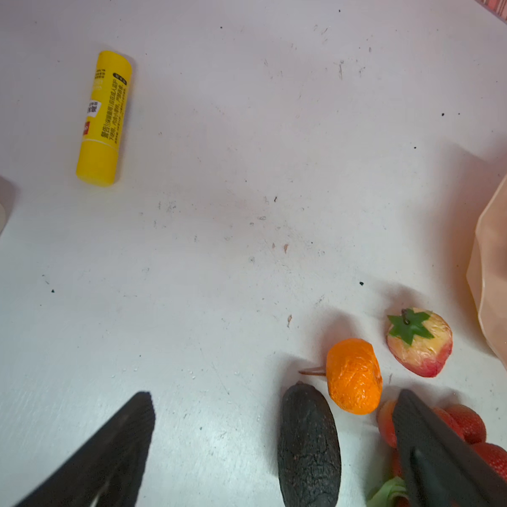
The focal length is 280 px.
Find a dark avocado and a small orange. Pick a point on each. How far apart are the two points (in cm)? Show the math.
Dark avocado: at (310, 467), depth ≈ 21.1 cm
Small orange: at (352, 365), depth ≈ 22.9 cm
Difference in the image plane ≈ 7.4 cm
Depth difference = 22.9 - 21.1 = 1.8 cm
Distance = sqrt(difference in the image plane^2 + depth difference^2) = sqrt(7.4^2 + 1.8^2) = 7.6 cm
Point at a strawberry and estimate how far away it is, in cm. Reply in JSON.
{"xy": [493, 453], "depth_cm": 25.0}
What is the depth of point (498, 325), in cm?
32.0
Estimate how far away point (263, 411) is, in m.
0.25
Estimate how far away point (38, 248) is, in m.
0.22
